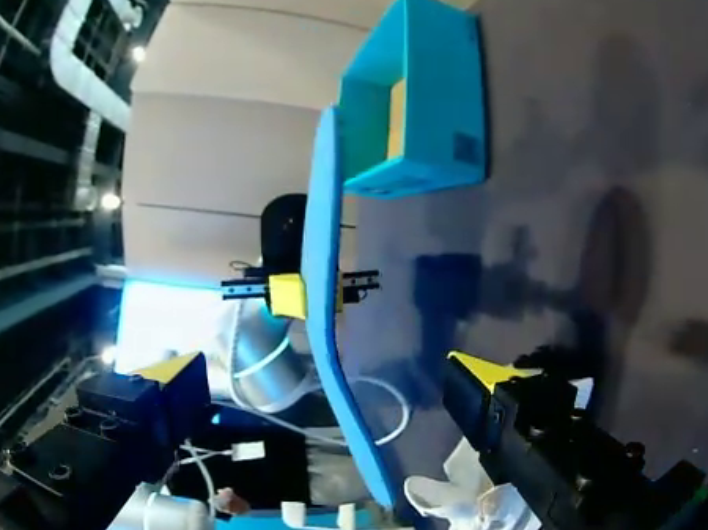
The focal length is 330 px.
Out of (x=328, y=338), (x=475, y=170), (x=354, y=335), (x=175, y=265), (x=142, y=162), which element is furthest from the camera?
(x=175, y=265)

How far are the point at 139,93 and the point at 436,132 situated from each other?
5.962ft

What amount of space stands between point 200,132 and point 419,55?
1.589 meters

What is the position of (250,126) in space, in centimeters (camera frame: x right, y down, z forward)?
(-56.5, -76.3, 165.7)

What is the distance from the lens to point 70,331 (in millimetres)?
4056

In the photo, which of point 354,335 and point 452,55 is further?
point 354,335

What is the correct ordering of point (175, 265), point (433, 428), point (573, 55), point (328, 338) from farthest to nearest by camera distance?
point (175, 265) > point (433, 428) > point (573, 55) > point (328, 338)

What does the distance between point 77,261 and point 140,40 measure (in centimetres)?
399.2

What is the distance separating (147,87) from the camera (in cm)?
137.3

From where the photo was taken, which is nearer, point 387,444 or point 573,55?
point 573,55

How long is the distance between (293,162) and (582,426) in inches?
74.56

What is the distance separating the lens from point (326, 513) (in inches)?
82.67

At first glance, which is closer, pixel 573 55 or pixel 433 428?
pixel 573 55

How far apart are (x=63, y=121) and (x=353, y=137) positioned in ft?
16.915

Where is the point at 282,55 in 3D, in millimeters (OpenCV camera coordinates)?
(-410, -1243, 1657)

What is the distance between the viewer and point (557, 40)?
11.12 inches

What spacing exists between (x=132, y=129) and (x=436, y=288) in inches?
72.82

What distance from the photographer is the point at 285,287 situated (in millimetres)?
207

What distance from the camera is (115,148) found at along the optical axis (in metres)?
4.415

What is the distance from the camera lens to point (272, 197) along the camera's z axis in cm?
185.2

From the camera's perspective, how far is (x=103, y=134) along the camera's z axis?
4183 mm

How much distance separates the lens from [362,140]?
0.753 m

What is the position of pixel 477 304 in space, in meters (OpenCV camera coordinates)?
(0.178, 0.058, 0.453)
